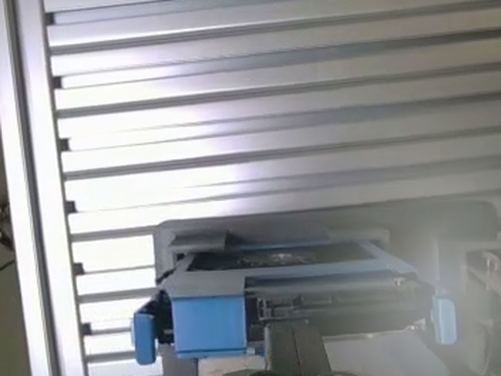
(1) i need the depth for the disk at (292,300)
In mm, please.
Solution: ~204mm.
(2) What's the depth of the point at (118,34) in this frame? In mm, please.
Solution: ~354mm.
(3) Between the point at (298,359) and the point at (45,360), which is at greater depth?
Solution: The point at (45,360).
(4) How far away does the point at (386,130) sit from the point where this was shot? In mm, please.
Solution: ~357mm.
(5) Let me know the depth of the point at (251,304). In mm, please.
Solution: ~203mm.
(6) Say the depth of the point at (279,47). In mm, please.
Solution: ~353mm.
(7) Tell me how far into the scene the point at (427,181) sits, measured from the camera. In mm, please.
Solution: ~358mm.
